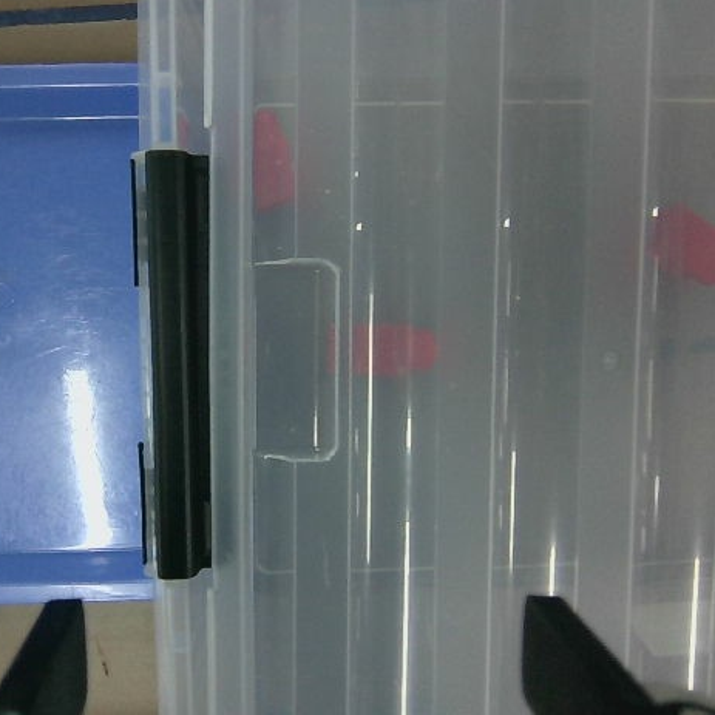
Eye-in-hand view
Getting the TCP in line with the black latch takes 45 millimetres to the left and 38 millimetres up.
